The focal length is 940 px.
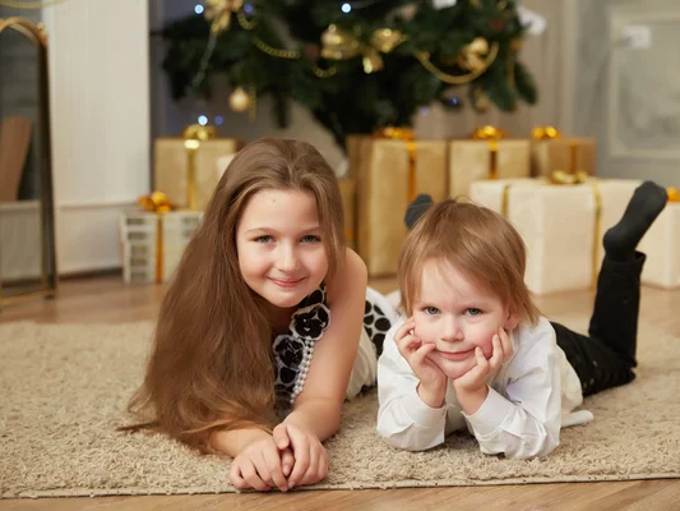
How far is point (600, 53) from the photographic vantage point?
3732mm

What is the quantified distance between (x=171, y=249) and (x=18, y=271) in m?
0.51

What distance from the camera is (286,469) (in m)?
1.16

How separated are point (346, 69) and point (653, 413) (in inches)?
68.2

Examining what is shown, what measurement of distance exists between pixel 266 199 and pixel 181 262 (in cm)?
20

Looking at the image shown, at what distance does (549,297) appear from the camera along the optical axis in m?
2.60

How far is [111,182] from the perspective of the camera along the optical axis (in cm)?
294

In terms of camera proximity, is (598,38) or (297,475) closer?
(297,475)

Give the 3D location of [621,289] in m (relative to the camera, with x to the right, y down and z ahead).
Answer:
(0.49, 0.06, 1.64)

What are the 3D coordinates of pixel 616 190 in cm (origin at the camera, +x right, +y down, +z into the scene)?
(80, -19, 270)

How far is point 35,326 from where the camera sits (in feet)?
7.11

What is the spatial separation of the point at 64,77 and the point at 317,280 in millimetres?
1759

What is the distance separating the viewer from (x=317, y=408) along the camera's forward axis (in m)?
1.33

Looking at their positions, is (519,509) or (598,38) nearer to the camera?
(519,509)

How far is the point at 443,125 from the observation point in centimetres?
398

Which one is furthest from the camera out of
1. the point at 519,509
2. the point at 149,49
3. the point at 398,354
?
the point at 149,49

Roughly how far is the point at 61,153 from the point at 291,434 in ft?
6.16

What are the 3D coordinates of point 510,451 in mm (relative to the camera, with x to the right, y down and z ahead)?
(229, 263, 1256)

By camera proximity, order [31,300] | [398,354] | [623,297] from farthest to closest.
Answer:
[31,300] > [623,297] > [398,354]

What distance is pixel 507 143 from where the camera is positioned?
9.66ft

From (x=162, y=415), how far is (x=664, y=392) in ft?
2.81

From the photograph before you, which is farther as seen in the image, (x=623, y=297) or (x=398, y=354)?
(x=623, y=297)

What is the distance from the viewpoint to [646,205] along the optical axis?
1.66 metres
